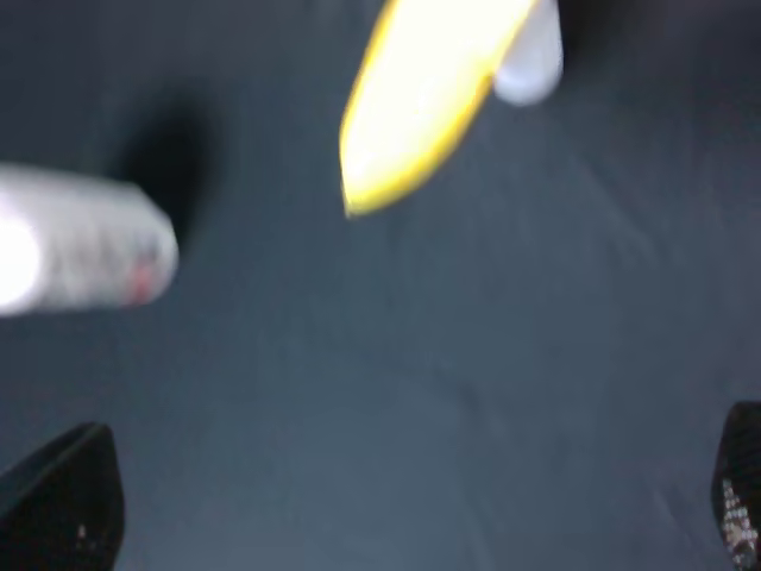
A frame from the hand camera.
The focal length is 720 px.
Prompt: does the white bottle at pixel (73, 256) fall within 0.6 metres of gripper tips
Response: Yes.

